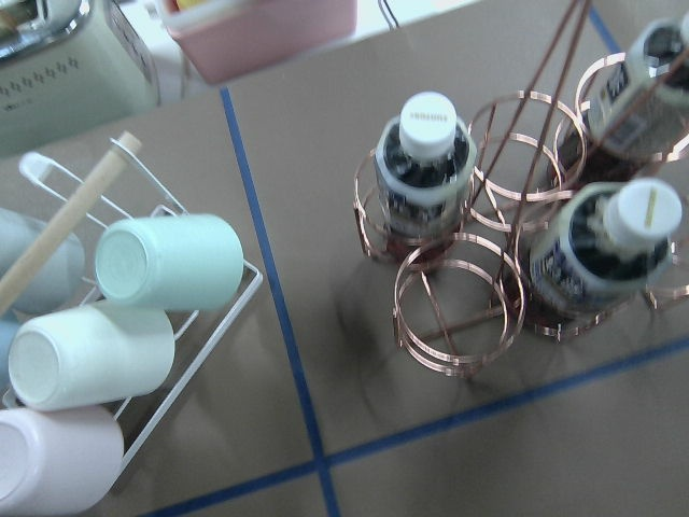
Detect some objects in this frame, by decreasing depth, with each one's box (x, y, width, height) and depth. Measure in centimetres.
pink plastic container: [157, 0, 199, 83]; 61.0 cm
pale green toaster: [0, 0, 158, 156]; 52.8 cm
copper wire bottle rack: [354, 0, 273, 378]; 49.1 cm
white wire cup rack: [2, 139, 262, 336]; 46.5 cm
pastel cup: [95, 214, 148, 97]; 33.6 cm
dark bottle with white cap: [560, 13, 129, 171]; 32.0 cm
pastel cup: [9, 302, 165, 109]; 31.8 cm
pastel cup: [0, 406, 124, 110]; 31.0 cm
dark bottle with white cap: [375, 92, 101, 166]; 27.5 cm
dark bottle with white cap: [529, 178, 152, 140]; 25.8 cm

